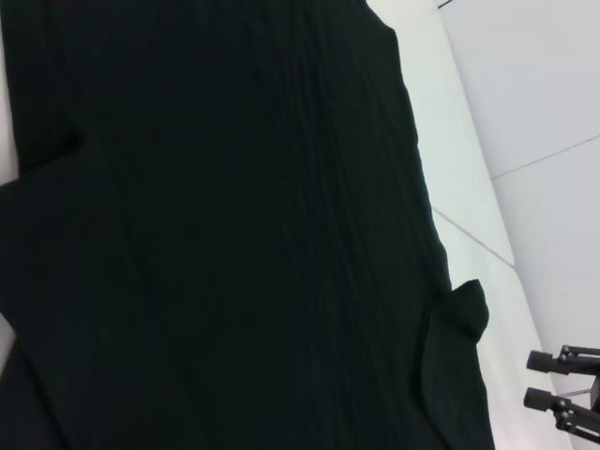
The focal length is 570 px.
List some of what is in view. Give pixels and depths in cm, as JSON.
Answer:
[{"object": "shirt", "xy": [226, 235], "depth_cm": 32.9}, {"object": "white table", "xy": [469, 141], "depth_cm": 94.7}]

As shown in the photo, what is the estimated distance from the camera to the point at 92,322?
228mm

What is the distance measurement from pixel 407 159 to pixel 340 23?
164 mm

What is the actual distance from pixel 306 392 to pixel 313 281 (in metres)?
0.08

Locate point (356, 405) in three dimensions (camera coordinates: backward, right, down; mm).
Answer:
(-378, 41, 117)

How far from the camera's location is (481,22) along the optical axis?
1.06 metres

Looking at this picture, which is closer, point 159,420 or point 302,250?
point 159,420

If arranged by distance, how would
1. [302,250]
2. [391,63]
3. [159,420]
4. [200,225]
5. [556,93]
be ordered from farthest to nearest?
[556,93], [391,63], [302,250], [200,225], [159,420]

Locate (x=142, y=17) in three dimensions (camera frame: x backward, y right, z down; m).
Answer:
(-0.340, -0.089, -0.125)

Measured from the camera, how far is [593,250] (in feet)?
2.84

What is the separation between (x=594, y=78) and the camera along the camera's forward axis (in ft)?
3.02

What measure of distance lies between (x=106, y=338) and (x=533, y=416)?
0.63 metres

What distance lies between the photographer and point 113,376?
228 mm

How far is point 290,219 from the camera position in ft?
1.29

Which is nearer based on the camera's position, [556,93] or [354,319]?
[354,319]

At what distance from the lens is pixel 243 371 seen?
0.30 meters

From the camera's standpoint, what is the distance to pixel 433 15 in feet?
3.47

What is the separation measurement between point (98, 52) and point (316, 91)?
0.796 ft
